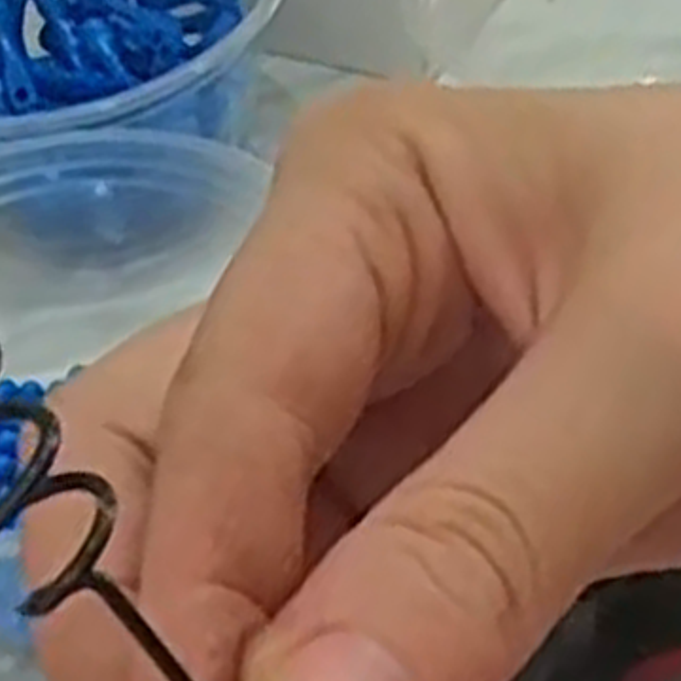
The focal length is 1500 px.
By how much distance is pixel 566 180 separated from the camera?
17.3 centimetres

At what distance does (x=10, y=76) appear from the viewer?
408 millimetres

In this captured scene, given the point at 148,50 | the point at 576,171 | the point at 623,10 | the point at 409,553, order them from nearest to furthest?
1. the point at 409,553
2. the point at 576,171
3. the point at 148,50
4. the point at 623,10

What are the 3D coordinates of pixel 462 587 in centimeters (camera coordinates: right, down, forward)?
(1.2, 2.3, 14.6)

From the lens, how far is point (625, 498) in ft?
0.494

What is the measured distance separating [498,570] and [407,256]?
0.137 feet

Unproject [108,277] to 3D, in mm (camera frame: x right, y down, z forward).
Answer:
(-60, -16, 387)

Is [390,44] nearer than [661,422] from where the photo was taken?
No

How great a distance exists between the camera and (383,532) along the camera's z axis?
150mm

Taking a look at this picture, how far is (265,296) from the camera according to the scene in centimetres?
16.2

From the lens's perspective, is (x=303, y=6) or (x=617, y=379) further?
(x=303, y=6)

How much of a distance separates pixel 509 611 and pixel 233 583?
2.7cm

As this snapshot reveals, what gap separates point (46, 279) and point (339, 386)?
23.7 cm

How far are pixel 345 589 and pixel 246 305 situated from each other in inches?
1.31

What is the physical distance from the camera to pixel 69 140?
1.241 feet

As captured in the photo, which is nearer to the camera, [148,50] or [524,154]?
[524,154]

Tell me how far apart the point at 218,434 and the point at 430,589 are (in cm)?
2.7

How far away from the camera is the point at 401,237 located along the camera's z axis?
6.79 inches

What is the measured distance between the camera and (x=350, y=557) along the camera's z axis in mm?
149

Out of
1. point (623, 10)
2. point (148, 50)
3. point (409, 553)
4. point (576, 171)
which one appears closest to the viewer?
point (409, 553)

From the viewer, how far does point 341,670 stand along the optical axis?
142 mm

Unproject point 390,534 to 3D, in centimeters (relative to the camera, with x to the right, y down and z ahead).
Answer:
(0.5, 1.9, 14.9)
